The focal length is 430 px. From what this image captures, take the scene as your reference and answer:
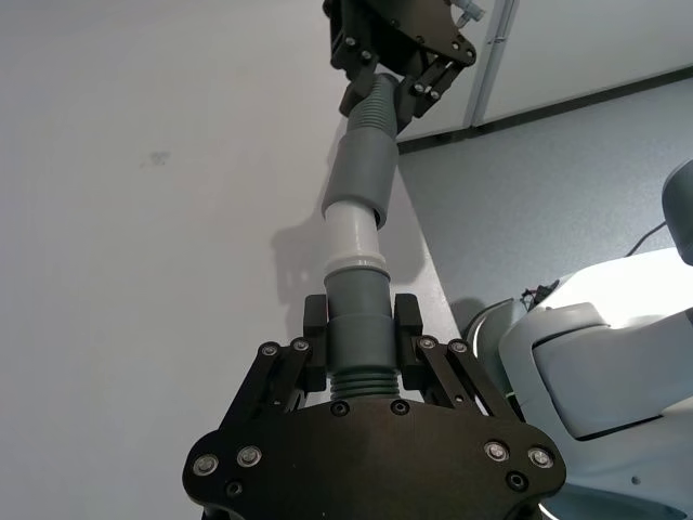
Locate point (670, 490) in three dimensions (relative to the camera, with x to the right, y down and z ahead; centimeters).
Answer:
(49.4, 34.8, 64.3)

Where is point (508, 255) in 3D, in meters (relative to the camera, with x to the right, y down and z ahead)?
(0.433, -0.017, 1.133)

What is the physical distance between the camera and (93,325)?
0.28 metres

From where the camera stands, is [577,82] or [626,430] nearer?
[626,430]

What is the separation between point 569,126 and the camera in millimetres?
1348

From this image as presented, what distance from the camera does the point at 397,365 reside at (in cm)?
15.9

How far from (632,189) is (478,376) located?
4.477 feet

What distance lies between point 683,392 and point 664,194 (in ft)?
1.12

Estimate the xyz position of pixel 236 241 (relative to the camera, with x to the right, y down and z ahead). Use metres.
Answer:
(-0.080, -0.015, 0.315)

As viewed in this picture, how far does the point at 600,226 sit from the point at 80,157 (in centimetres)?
123.4

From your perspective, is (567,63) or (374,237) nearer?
(374,237)

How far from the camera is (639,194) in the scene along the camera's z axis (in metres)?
1.22

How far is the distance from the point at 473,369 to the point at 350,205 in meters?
0.09

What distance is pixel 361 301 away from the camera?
168 mm

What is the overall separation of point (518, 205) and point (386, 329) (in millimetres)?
1159

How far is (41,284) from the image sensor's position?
0.963 ft

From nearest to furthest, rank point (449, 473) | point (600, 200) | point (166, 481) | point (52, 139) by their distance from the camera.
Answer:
point (449, 473), point (166, 481), point (52, 139), point (600, 200)

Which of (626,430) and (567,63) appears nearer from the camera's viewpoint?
(626,430)

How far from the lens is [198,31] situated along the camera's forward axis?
43.0 cm

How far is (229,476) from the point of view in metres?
0.10

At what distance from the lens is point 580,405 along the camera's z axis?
0.64 meters

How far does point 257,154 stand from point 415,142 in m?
1.05

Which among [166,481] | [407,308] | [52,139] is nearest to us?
[407,308]
